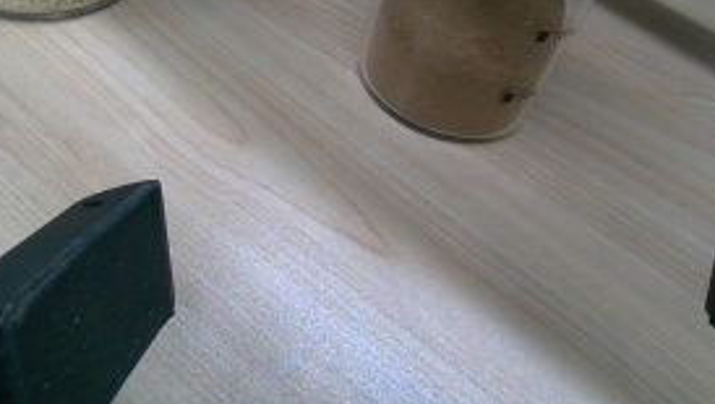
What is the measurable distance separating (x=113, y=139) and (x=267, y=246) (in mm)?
49

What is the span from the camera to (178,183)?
0.456 feet

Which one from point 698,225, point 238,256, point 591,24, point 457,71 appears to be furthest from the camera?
point 591,24

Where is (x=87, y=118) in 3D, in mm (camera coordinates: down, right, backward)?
(-21, -68, -145)

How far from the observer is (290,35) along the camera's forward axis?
18.5 centimetres

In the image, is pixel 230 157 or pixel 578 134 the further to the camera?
pixel 578 134

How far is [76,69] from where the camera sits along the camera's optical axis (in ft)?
0.508

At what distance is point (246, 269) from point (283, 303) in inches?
0.45

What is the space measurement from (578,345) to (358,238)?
0.059 metres

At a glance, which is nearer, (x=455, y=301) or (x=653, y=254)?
(x=455, y=301)

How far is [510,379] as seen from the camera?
0.414 feet

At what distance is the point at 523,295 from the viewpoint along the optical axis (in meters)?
0.141

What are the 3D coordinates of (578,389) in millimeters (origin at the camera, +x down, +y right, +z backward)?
(42, 50, -128)

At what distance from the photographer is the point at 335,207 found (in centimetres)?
14.5

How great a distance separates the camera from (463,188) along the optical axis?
15.9 cm

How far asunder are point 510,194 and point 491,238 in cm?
1.9

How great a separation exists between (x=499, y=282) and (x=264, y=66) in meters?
0.094

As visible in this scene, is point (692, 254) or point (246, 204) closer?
point (246, 204)

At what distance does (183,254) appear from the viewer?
128 mm

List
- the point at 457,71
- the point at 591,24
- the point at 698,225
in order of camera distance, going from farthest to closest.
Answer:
1. the point at 591,24
2. the point at 698,225
3. the point at 457,71

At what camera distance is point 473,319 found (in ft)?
0.438

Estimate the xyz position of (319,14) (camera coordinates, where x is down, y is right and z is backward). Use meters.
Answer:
(-0.066, -0.013, -0.197)
